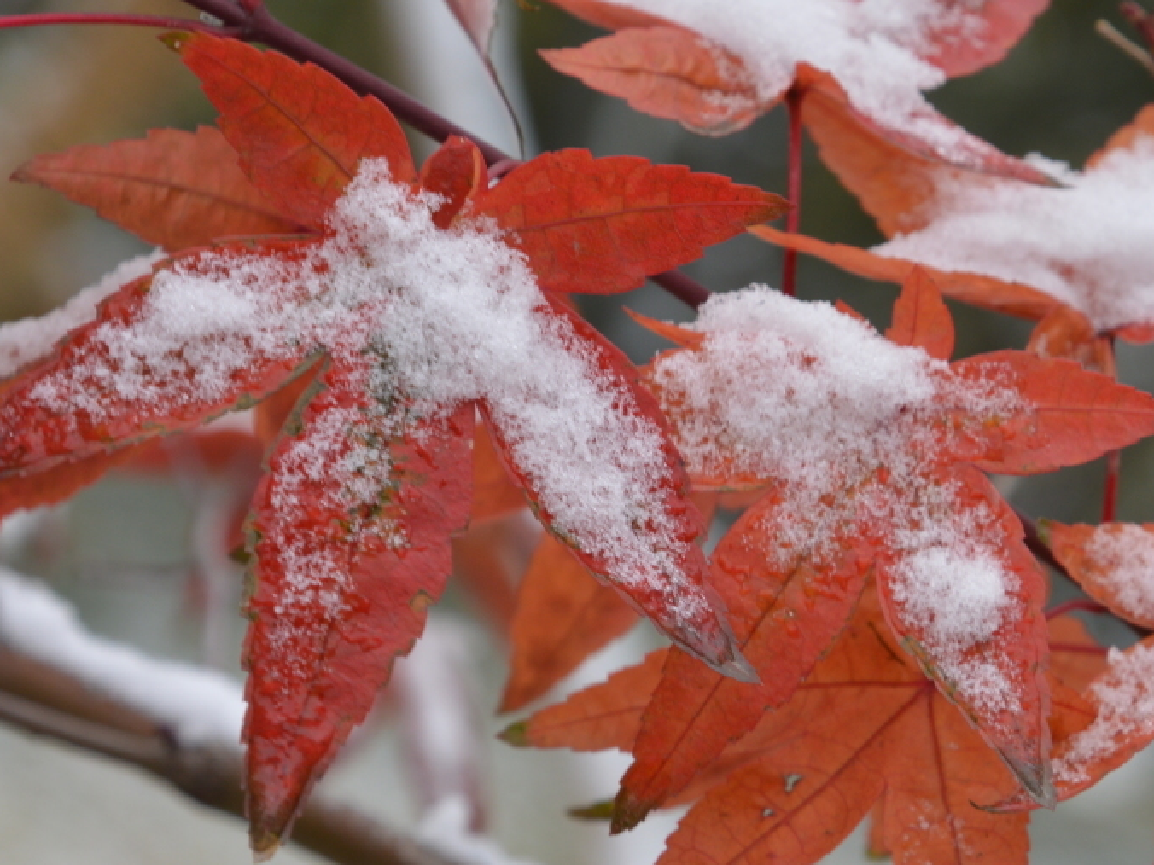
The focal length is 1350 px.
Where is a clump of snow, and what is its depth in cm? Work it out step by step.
Position in the image: (407, 371)
Opposite edges: (151, 287), (670, 459)
Apparent span = √((670 − 151)² + (459 − 287)²) = 547 px
Actual span ≈ 4.0 cm
Distance = focal length × actual span / apparent span = 1350 × 4.0 / 547 = 9.9 cm
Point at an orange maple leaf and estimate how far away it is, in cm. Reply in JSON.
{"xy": [386, 386], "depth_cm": 10.0}
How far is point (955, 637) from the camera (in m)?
0.100
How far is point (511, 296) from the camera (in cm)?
10.3
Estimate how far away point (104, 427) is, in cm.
9.6
